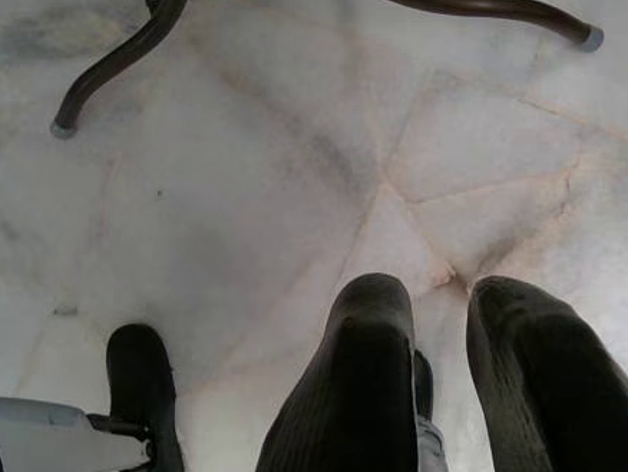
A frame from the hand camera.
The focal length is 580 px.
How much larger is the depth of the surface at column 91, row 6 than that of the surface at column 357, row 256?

Around 107 millimeters.

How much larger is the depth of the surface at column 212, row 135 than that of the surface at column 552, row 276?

Around 95 millimeters.

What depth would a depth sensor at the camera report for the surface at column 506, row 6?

Around 555 millimeters.

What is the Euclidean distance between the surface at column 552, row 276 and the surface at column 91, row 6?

Around 655 millimeters.

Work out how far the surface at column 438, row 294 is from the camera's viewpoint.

Around 632 millimeters.

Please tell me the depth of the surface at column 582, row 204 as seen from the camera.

Around 615 millimeters.

